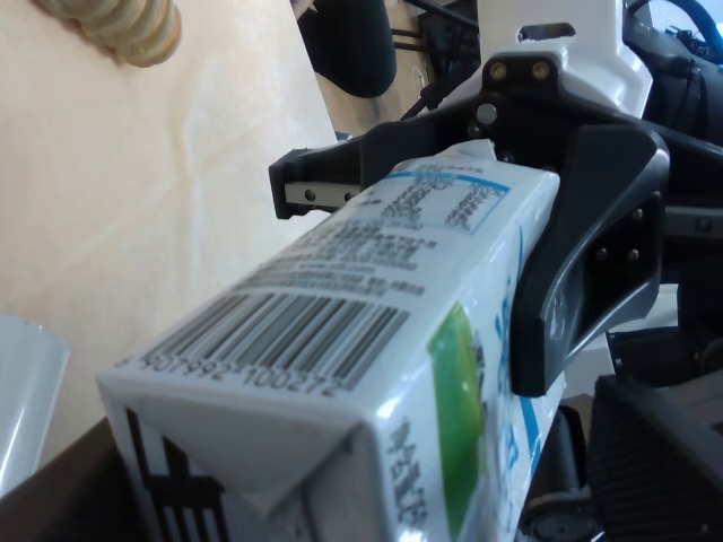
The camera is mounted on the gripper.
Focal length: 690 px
Input: If you want to line up with the ridged orange-brown bread-like roll at (141,28), is it a left or a right move?
Output: left
Input: If we only count the gripper's forward direction, how far is the ridged orange-brown bread-like roll at (141,28) from the fingertips in m? No need to be exact. Number only.
Output: 0.32
